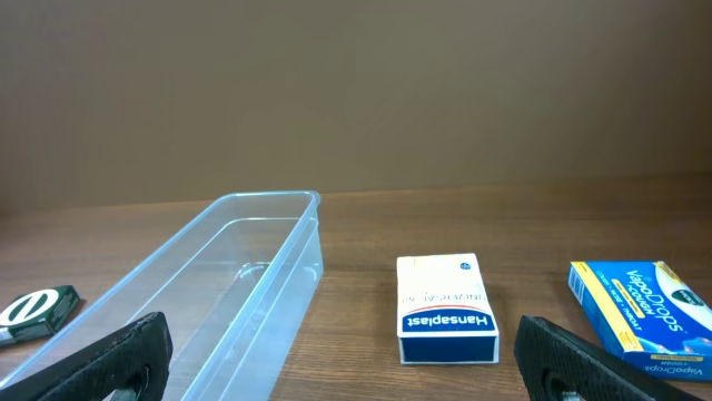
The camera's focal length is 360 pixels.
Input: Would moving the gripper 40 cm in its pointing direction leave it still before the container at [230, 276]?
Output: no
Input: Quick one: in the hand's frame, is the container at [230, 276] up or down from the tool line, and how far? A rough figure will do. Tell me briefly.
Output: Move the gripper 20 cm down.
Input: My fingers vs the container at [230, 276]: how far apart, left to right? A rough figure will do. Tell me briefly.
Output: Looks like 15 cm to the left.
